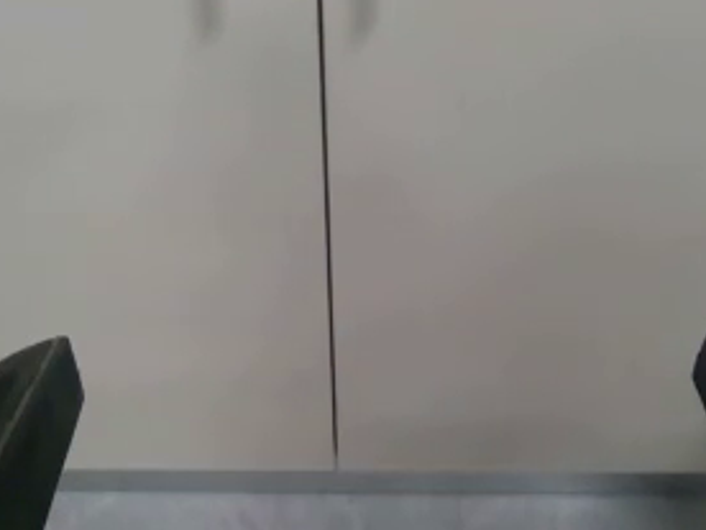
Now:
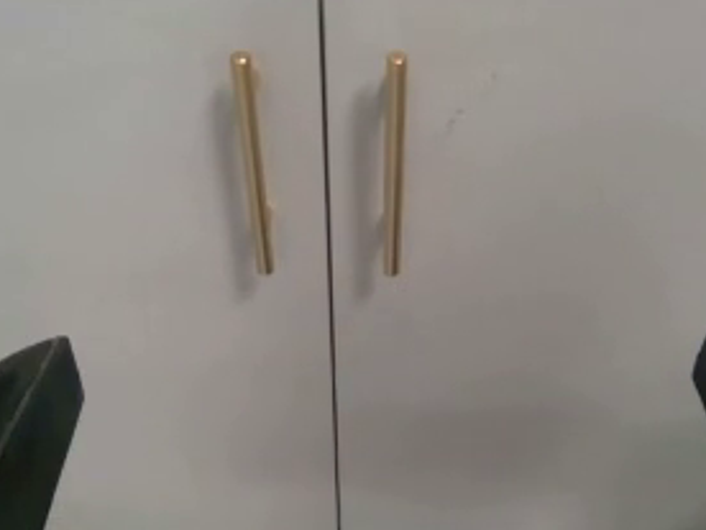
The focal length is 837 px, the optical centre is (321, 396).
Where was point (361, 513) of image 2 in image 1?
[359, 379]
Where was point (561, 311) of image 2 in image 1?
[615, 49]
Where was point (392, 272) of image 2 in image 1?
out of view
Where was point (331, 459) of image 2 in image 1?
[320, 296]
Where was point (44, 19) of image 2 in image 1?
out of view
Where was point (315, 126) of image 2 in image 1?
out of view
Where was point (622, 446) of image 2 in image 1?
[682, 273]
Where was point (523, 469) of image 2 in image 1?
[557, 309]
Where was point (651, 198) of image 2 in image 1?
out of view
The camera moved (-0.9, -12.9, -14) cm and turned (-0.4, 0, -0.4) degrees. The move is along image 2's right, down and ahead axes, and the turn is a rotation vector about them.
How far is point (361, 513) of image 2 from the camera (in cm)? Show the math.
Match in image 1: (359, 379)
Lens distortion: small
With the camera's turn undone = (359, 379) rotated by (0.4, 0, 0.4) degrees = (359, 373)
Disparity in y = 373 - 513 = -140 px
Pixels from centre = 373 - 396 = -23 px
Depth = (focal length * move down - pixels from centre * move ahead) / disparity = (837 * (-12.9) - (-23) * (-14)) / (-140) = (-10797.3 - 322) / (-140) = -11119.3 / (-140) = 79.4 cm
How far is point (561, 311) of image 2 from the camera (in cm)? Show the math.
Match in image 1: (615, 49)
Lens distortion: small
With the camera's turn undone = (615, 49) rotated by (0.4, 0, 0.4) degrees = (618, 44)
Disparity in y = 44 - 311 = -267 px
Pixels from centre = 44 - 396 = -352 px
Depth = (focal length * move down - pixels from centre * move ahead) / disparity = (837 * (-12.9) - (-352) * (-14)) / (-267) = (-10797.3 - 4928) / (-267) = -15725.3 / (-267) = 58.9 cm
